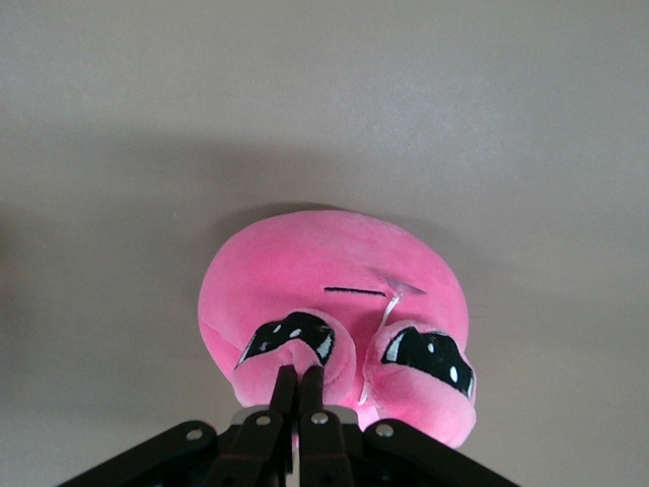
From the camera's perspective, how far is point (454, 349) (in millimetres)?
192

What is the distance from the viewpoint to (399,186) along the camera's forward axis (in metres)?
0.324

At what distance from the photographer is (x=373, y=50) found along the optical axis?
0.297m

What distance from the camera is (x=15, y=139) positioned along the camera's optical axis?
0.315 meters

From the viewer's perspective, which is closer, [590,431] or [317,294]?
[317,294]

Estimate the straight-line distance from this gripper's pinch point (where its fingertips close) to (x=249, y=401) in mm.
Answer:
24

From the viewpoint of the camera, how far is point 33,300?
35.2cm

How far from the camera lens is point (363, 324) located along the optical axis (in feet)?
0.678

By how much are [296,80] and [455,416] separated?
25.4cm

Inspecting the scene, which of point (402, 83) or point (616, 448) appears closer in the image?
point (402, 83)

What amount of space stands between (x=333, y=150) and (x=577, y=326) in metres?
0.272

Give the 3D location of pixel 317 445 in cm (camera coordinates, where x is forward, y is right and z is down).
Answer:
(10.3, -0.2, 5.3)

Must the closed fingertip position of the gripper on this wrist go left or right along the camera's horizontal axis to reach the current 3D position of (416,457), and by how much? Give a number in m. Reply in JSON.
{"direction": "right", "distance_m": 0.033}

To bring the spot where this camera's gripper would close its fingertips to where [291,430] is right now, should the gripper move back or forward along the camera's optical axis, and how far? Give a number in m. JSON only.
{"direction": "back", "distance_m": 0.035}

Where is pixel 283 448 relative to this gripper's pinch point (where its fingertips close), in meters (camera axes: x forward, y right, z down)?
(-0.045, -0.002, 0.002)

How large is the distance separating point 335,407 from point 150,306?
269mm

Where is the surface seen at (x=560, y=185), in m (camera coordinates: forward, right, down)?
(0.322, 0.193, -0.050)

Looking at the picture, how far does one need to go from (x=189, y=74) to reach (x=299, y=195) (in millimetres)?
126

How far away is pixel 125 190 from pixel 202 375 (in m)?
0.183

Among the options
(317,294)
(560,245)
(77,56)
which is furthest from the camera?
(560,245)

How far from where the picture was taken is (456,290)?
25.1 cm

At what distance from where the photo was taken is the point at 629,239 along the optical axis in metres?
0.334

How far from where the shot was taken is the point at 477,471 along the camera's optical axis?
0.092 metres

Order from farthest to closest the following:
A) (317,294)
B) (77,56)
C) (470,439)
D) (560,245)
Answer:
1. (470,439)
2. (560,245)
3. (77,56)
4. (317,294)

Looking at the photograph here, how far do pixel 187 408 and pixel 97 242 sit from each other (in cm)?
17.8

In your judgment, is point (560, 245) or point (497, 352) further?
point (497, 352)

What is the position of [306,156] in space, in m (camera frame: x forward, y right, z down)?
(0.318, -0.016, -0.072)
